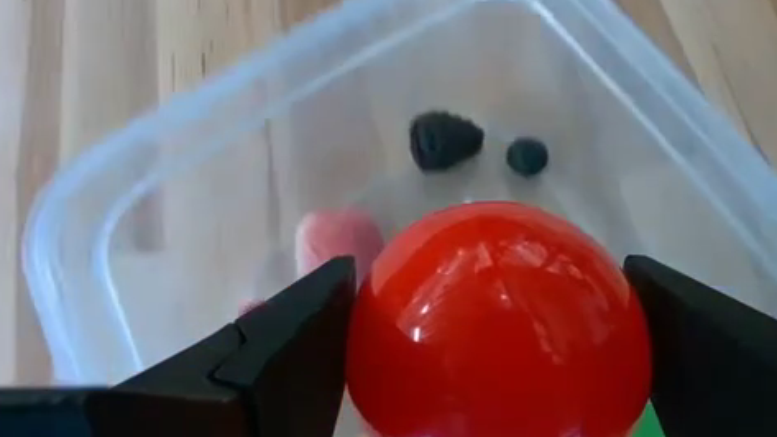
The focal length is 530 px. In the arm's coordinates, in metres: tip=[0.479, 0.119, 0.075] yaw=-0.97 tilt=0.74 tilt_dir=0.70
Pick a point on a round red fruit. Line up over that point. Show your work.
Round red fruit: at (498, 344)
Spot straight below the gripper: (501, 285)
Error right in the image ≈ 0.000 m
Error up in the image ≈ -0.014 m
Image right, in the arm's axes = (cos(yaw), sin(yaw)) = (cos(-0.97), sin(-0.97)) = (0.565, -0.825)
Image up, in the arm's axes = (-sin(yaw), cos(yaw)) = (0.825, 0.565)
Move = error right × image right + error up × image up = 0.000 × (0.565, -0.825) + (-0.014) × (0.825, 0.565) = (-0.012, -0.008) m
New position = tip + move = (0.479, 0.119) + (-0.012, -0.008) = (0.467, 0.111) m
Length of the move = √((-0.012)² + (-0.008)²) = 0.014 m
Lined up before the move (within 0.02 m)? 0.014 < 0.02, so yes
